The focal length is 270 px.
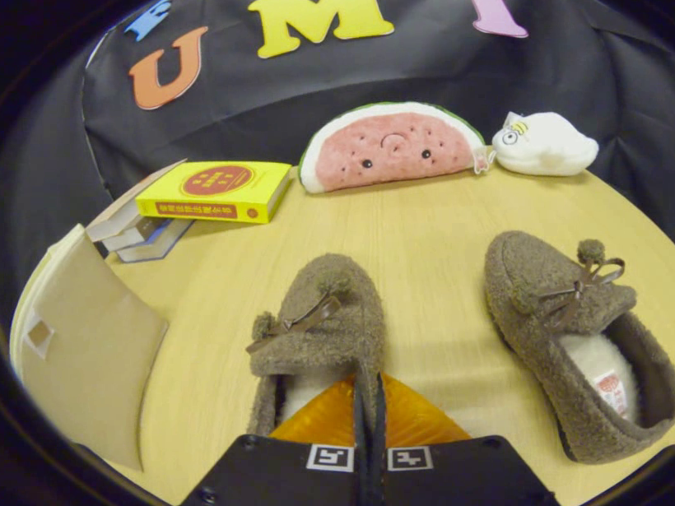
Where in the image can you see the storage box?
(93,346)

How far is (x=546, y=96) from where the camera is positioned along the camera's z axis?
0.430 m

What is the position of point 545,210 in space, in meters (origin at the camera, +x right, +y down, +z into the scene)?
(0.286, -0.073, 0.282)

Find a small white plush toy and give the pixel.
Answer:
[546, 145]

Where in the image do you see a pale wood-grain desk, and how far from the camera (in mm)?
[422,231], 297 mm

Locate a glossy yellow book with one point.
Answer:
(216, 192)

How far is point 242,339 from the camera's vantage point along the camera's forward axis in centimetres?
21.9

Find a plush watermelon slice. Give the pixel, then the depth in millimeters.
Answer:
[389,147], 361 millimeters

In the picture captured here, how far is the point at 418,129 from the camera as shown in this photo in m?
0.345

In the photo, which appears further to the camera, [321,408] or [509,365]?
[509,365]

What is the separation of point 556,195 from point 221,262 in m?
0.523

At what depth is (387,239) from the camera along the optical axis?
0.976 feet

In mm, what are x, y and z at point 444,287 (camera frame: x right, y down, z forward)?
(94, 35, 220)

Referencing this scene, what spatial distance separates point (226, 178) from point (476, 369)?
0.490m

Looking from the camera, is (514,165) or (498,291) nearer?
(498,291)

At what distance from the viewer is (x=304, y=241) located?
33.1 centimetres

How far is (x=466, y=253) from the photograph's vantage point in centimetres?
25.0

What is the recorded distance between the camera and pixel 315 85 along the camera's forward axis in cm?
55.1

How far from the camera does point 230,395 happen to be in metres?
0.170

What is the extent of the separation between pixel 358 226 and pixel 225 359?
234 millimetres

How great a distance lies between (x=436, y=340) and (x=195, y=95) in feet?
2.940

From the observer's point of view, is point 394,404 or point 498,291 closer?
point 394,404
